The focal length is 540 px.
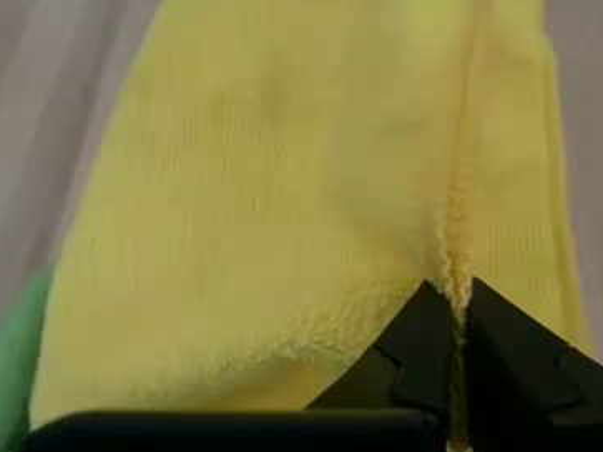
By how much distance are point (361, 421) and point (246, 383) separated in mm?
103

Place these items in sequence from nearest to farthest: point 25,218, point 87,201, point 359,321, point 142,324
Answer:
point 359,321, point 142,324, point 87,201, point 25,218

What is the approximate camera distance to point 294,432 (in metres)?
0.04

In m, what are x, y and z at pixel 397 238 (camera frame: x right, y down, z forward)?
(0.023, 0.003, 0.128)

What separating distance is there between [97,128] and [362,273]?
146 mm

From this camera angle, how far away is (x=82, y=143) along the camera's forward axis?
0.749ft

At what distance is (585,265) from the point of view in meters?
0.16

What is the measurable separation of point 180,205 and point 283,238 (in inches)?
1.35

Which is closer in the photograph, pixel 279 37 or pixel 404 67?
pixel 404 67

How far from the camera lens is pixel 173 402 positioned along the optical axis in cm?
13.7

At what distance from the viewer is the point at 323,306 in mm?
133

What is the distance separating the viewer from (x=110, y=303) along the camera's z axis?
6.05 inches

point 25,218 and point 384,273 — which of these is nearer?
point 384,273

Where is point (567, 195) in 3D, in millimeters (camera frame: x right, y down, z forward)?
(90, -10, 170)

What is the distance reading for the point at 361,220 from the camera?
0.14 meters

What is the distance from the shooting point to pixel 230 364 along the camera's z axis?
0.445 feet

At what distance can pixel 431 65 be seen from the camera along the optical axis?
14.6cm

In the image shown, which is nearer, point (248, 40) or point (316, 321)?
point (316, 321)

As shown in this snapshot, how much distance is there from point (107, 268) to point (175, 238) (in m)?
0.02

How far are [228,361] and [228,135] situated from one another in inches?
2.76

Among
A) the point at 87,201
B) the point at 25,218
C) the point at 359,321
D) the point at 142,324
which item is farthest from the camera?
the point at 25,218

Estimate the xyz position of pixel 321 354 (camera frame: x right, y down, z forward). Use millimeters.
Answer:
(5, 30, 126)
